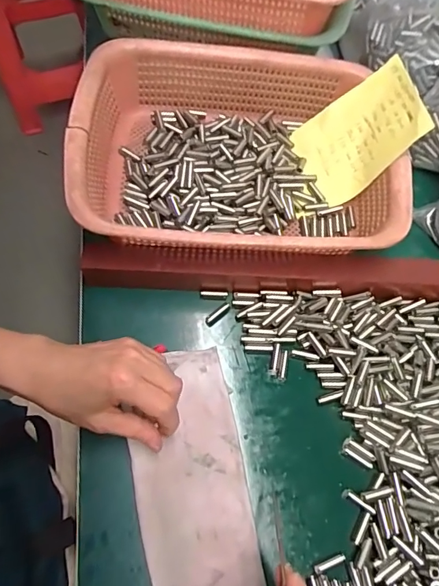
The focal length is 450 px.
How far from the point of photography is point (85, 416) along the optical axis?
1.030 ft

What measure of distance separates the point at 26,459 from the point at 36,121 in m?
1.181

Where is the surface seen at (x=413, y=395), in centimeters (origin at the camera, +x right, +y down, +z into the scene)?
(16.2, 8.5, 37.3)

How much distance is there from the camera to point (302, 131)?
48.1cm

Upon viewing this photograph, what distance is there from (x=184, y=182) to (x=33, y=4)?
1342 mm

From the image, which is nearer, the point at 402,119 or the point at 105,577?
the point at 105,577

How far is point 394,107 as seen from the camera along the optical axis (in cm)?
42.0

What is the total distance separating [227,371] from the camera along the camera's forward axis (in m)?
0.391

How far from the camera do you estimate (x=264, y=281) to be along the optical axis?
412 mm

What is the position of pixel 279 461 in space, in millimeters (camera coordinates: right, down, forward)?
(49, 136, 362)

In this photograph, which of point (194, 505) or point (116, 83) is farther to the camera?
point (116, 83)

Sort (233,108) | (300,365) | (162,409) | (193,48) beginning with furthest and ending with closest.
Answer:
(233,108) > (193,48) > (300,365) > (162,409)

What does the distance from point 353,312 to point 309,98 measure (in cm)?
24.0

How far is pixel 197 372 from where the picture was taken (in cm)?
38.2

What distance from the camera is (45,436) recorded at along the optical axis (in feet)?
1.649

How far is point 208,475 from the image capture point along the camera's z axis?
35.1cm

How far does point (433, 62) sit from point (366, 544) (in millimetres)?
467

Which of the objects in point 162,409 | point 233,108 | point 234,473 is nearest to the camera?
point 162,409

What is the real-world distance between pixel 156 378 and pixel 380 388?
0.634 ft

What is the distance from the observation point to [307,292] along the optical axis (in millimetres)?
411

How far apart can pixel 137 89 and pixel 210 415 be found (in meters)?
0.334

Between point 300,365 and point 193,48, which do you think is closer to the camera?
point 300,365

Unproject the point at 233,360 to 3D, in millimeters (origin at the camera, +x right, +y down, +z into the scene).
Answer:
(12, 59, 396)
